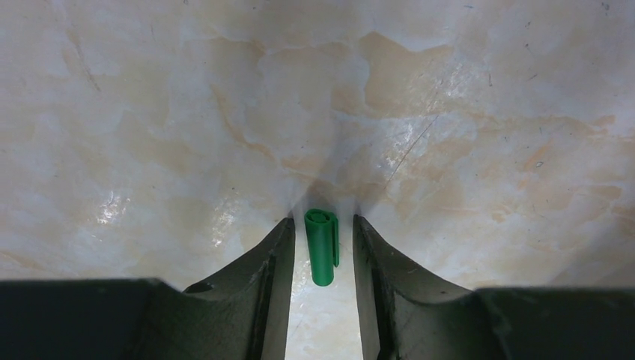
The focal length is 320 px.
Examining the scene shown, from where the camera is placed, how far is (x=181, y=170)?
0.138m

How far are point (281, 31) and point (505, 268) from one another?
0.506 ft

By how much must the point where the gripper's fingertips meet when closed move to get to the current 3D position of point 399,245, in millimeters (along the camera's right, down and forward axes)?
(37, 13, 8)

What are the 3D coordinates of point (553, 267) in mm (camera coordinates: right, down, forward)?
(118, 44, 163)

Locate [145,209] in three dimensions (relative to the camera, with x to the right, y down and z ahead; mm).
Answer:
(-83, 14, 150)

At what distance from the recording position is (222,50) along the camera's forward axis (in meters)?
0.112

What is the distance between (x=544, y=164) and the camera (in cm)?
13.2

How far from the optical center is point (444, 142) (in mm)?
128

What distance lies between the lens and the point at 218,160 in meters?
0.135

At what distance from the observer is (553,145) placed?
12.7 centimetres

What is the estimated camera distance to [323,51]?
0.111 m

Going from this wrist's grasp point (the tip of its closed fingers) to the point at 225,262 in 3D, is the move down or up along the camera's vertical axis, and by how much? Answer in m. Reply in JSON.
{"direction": "down", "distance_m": 0.023}

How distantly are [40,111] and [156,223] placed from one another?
6.4cm

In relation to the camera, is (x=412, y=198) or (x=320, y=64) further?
(x=412, y=198)

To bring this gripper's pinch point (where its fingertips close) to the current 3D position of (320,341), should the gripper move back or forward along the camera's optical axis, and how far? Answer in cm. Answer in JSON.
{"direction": "forward", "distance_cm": 5.3}

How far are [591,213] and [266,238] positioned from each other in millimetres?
145

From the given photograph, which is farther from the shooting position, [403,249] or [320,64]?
[403,249]

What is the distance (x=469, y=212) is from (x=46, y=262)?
0.217m

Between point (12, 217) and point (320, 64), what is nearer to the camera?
point (320, 64)

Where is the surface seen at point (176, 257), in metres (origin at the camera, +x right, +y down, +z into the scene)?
(-0.075, 0.040, 0.166)

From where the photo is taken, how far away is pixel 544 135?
0.125m

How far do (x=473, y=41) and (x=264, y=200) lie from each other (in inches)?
4.01

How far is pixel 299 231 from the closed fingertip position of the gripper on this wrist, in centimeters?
1.3

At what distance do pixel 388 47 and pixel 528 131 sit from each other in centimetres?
6.5

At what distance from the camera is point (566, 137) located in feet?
0.412
